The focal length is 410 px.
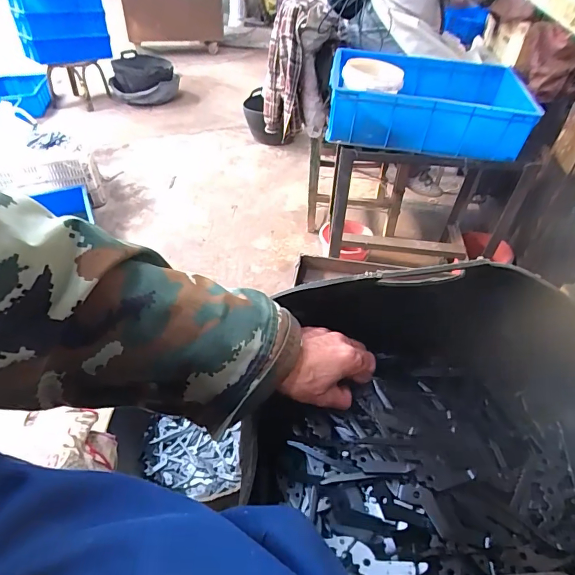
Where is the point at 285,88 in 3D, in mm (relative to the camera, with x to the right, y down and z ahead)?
(-8, -709, 1460)

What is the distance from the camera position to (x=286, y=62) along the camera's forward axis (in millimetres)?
1410

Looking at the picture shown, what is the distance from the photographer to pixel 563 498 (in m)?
0.414

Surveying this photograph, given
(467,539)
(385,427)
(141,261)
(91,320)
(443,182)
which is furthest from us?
(443,182)

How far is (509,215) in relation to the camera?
1199 millimetres

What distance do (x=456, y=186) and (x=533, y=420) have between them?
209.7 centimetres

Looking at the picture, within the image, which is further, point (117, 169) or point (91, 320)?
point (117, 169)

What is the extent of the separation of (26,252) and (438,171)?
2.314 meters

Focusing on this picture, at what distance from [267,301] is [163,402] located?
5.19 inches

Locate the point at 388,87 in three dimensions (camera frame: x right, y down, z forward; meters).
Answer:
(0.261, -0.519, 1.062)

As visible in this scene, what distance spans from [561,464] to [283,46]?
1411mm

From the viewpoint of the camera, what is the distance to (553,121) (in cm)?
135.0

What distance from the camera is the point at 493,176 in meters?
1.606

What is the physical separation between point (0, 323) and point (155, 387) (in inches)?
5.20

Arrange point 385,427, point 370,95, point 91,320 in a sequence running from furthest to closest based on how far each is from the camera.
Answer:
1. point 370,95
2. point 385,427
3. point 91,320

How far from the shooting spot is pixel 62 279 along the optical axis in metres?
0.282

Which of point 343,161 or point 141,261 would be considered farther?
point 343,161

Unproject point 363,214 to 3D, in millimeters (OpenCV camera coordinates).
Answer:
(355, -340, 1912)

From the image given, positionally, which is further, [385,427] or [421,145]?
[421,145]

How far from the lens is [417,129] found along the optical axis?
1.086 metres

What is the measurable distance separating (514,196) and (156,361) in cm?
115.8

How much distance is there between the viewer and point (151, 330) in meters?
0.317

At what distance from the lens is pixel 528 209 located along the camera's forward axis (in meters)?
1.520
